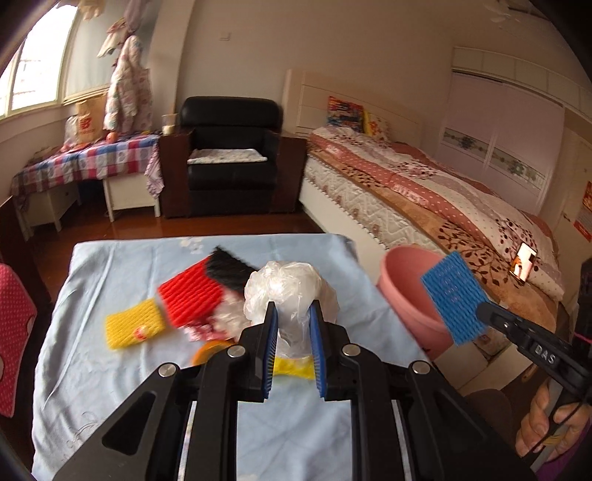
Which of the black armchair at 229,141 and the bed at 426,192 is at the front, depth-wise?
bed

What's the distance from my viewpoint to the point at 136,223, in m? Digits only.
1.231

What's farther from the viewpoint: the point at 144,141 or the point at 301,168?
point at 301,168

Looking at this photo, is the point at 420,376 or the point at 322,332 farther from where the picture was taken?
point at 322,332

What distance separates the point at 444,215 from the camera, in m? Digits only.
0.678

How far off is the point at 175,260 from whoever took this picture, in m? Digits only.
0.333

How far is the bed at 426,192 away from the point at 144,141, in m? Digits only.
1.443

